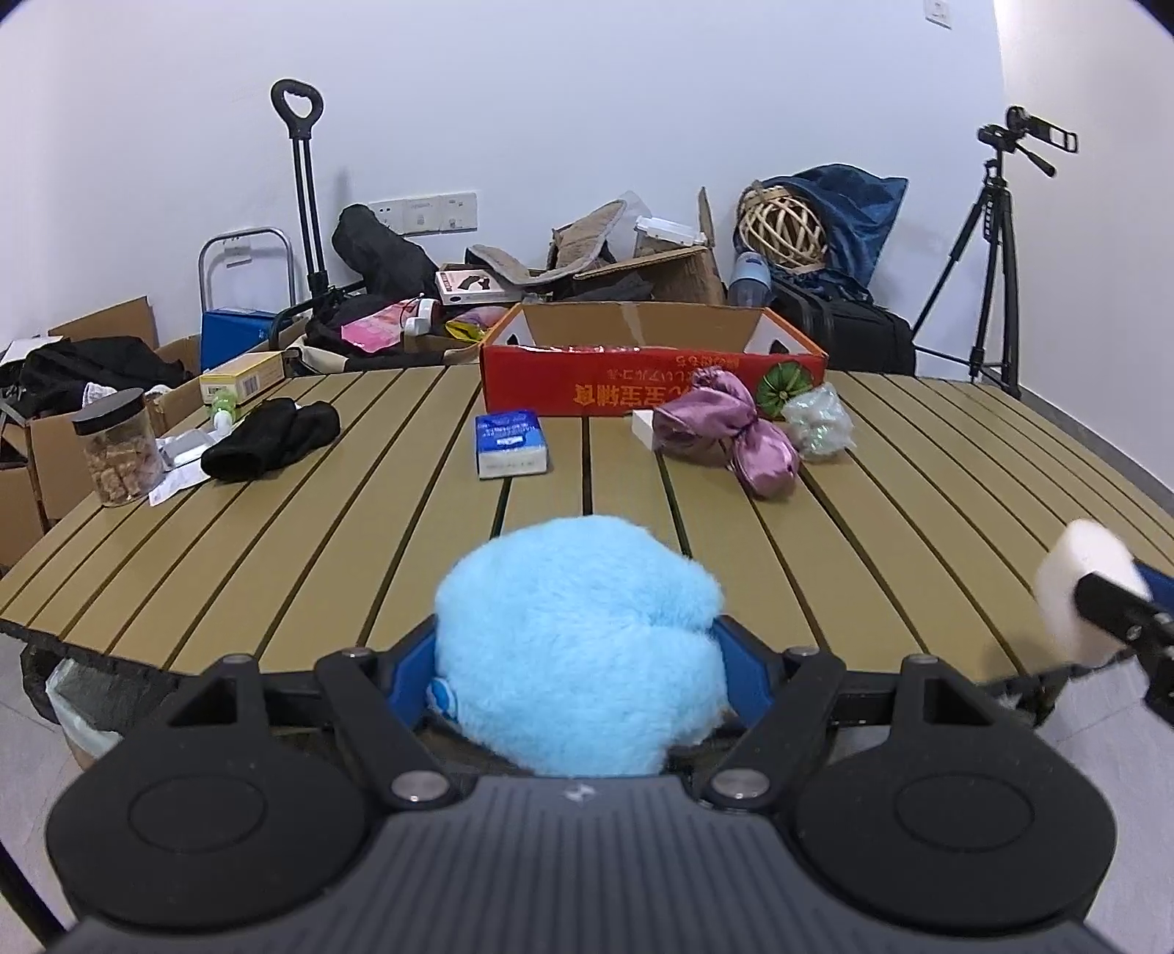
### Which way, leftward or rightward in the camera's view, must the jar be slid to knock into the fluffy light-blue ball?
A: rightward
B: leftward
A: rightward

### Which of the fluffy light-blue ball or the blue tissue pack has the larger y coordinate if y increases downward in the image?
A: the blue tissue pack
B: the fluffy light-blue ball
B: the fluffy light-blue ball

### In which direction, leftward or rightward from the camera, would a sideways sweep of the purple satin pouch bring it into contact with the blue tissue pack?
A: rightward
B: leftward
B: leftward

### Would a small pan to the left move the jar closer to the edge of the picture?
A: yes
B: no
B: no

